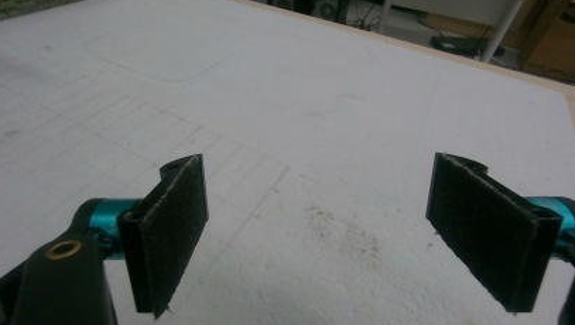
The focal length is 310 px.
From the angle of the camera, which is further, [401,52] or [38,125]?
[401,52]

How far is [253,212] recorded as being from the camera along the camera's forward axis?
18.5cm

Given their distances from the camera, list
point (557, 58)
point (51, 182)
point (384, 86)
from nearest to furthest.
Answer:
point (51, 182)
point (384, 86)
point (557, 58)

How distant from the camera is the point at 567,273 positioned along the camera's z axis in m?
0.173

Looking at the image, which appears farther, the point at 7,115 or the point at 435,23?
the point at 435,23

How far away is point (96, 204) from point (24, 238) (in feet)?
0.443

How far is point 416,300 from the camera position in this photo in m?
0.155

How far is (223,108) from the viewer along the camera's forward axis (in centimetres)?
25.8

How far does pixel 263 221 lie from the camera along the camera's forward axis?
0.181 metres

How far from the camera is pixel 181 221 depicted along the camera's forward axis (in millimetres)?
78

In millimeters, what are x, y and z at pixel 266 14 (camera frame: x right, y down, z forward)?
(-30, -206, 425)

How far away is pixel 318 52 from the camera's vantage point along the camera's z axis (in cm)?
34.9

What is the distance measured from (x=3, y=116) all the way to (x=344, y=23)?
189.1cm

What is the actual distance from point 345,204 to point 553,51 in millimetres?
2263

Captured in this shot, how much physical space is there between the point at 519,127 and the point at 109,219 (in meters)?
0.323

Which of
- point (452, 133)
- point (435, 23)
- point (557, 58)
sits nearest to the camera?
point (452, 133)

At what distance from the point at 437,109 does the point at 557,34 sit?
2089 mm

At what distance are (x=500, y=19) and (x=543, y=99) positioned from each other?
62.16 inches

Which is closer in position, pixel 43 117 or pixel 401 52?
pixel 43 117

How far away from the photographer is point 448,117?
0.274 metres

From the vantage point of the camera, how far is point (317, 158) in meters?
0.223

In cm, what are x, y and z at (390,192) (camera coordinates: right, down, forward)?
(6.8, 2.0, 20.5)

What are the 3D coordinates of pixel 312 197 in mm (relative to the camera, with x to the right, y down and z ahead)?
(16, 22, 197)
